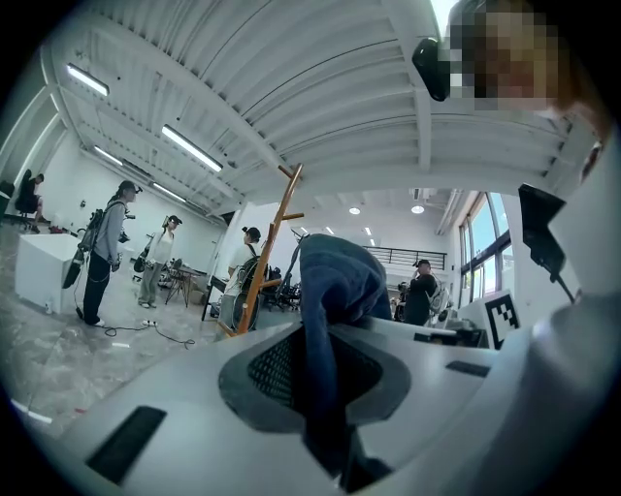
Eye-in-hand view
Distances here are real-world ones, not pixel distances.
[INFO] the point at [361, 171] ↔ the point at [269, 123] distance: 5 feet
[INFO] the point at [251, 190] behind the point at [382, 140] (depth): 6 feet
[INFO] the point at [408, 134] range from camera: 4 feet
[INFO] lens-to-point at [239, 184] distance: 10 feet
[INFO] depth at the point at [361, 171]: 6 feet
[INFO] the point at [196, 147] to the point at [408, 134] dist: 10 feet
